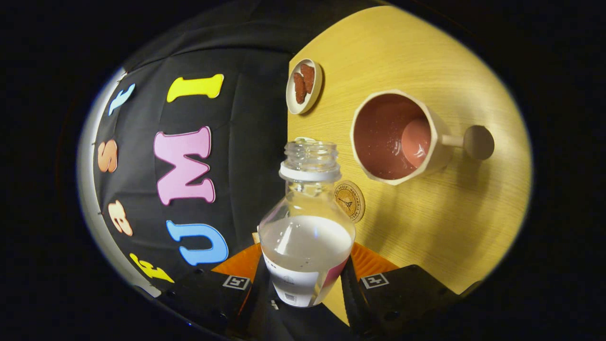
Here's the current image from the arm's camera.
Is the camera more than 40 centimeters away from the light wood-grain table at pixel (427, 227)? (Y/N)
N
How far is the light wood-grain table at pixel (427, 227) from the tan coaster at pixel (352, 201)? Report lengths in centimeters. No need to be exact. Answer in a sentence.
distance from the light wood-grain table at pixel (427, 227) to the tan coaster at pixel (352, 201) is roughly 16 centimeters
Is the cream cup at pixel (396, 137) less than 40 centimeters out from the lens? (Y/N)
Y
How far from the camera would you say the tan coaster at pixel (352, 201) is? Report lengths in centimeters. No need to be exact. Answer in a sentence.
The tan coaster at pixel (352, 201) appears at a camera distance of 29 centimeters.
